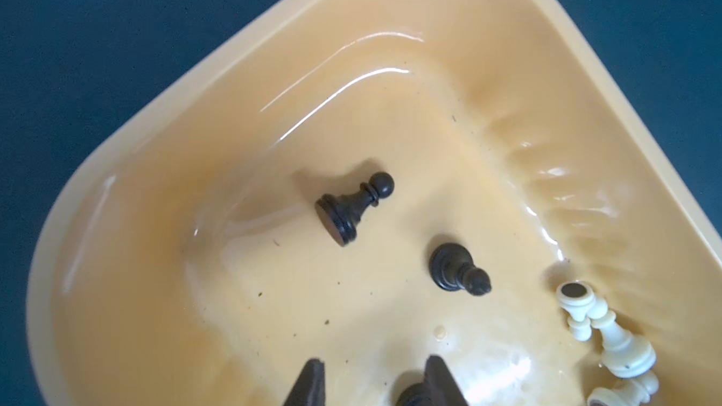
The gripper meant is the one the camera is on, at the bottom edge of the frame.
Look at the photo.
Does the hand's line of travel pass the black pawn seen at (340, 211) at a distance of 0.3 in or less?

no

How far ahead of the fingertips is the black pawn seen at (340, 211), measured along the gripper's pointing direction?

5.6 cm

